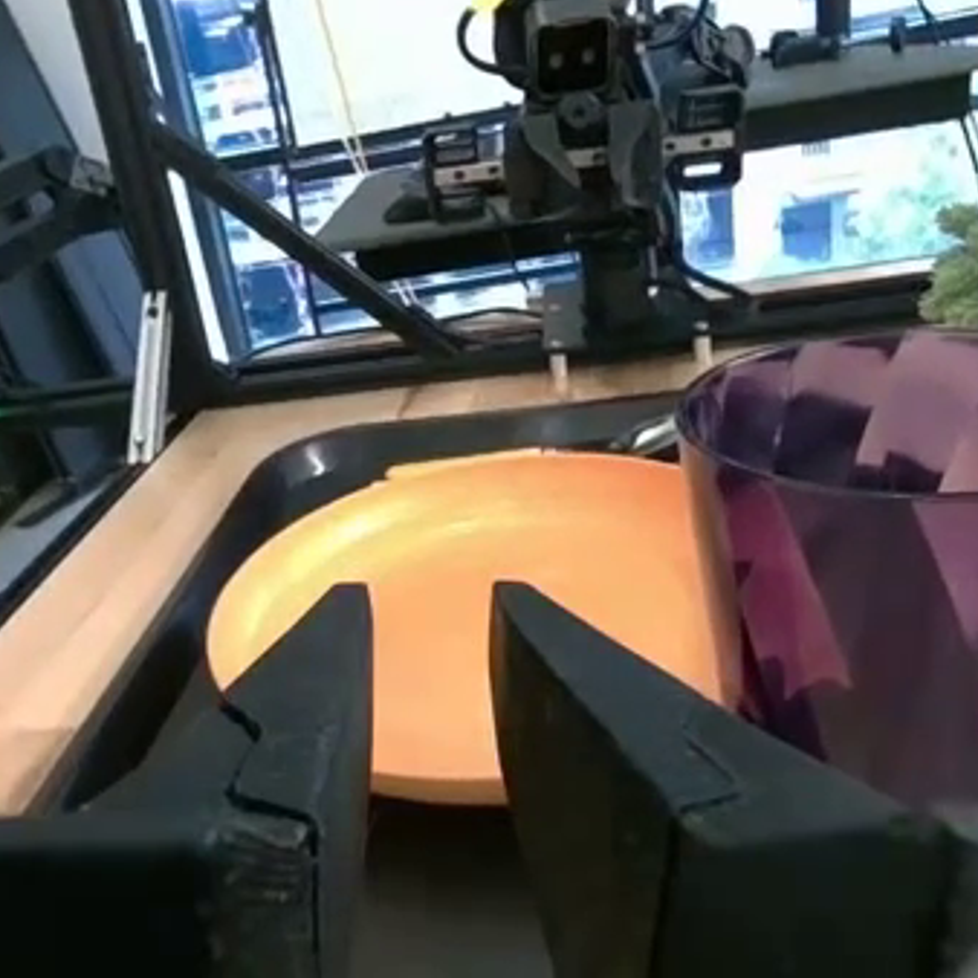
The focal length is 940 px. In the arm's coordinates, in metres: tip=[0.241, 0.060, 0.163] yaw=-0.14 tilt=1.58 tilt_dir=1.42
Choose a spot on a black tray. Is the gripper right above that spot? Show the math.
Black tray: pixel (444, 910)
Spot straight below the gripper: below the image
Gap right in the image ~ -0.012 m
Gap up in the image ~ 0.131 m
Image right, in the arm's axes = (cos(yaw), sin(yaw)) = (cos(-0.14), sin(-0.14)) = (0.990, -0.140)
Image up, in the arm's axes = (-sin(yaw), cos(yaw)) = (0.140, 0.990)
Move = gap right * image right + gap up * image up = -0.012 * (0.990, -0.140) + 0.131 * (0.140, 0.990) = (0.006, 0.131) m
New position = tip + move = (0.241, 0.060) + (0.006, 0.131) = (0.247, 0.191) m
Distance to move = sqrt(0.006**2 + 0.131**2) = 0.131 m
Lined up (within 0.02 m)? 0.131 >= 0.02, so no
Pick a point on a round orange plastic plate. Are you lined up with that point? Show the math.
Round orange plastic plate: pixel (568, 525)
Spot straight below the gripper: below the image
Gap right in the image ~ 0.075 m
Gap up in the image ~ 0.344 m
Image right, in the arm's axes = (cos(yaw), sin(yaw)) = (cos(-0.14), sin(-0.14)) = (0.990, -0.140)
Image up, in the arm's axes = (-sin(yaw), cos(yaw)) = (0.140, 0.990)
Move = gap right * image right + gap up * image up = 0.075 * (0.990, -0.140) + 0.344 * (0.140, 0.990) = (0.122, 0.330) m
New position = tip + move = (0.241, 0.060) + (0.122, 0.330) = (0.363, 0.390) m
Distance to move = sqrt(0.122**2 + 0.330**2) = 0.352 m
Lined up (within 0.02 m)? 0.352 >= 0.02, so no
